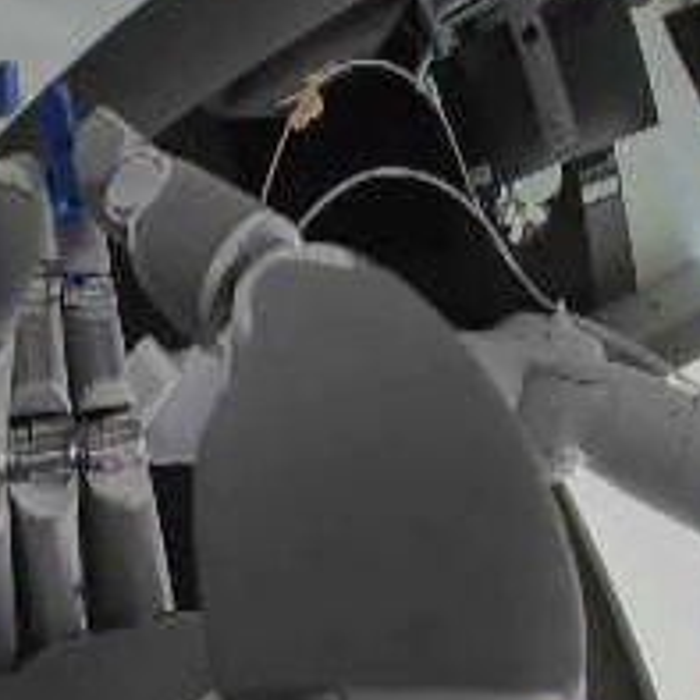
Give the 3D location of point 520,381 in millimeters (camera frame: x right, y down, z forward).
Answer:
(153, 22, 429)

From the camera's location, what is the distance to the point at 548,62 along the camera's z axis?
1005 millimetres

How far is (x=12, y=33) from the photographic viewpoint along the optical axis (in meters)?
0.14

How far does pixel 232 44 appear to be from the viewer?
431mm

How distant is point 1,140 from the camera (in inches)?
9.80

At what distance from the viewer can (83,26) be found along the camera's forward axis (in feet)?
0.62

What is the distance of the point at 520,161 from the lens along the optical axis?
116.9cm

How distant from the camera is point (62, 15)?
0.17 meters

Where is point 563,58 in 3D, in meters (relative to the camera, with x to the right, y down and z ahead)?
(0.508, -0.495, 0.995)

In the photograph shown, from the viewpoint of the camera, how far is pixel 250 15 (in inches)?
14.75

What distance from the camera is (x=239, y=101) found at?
1.37 meters
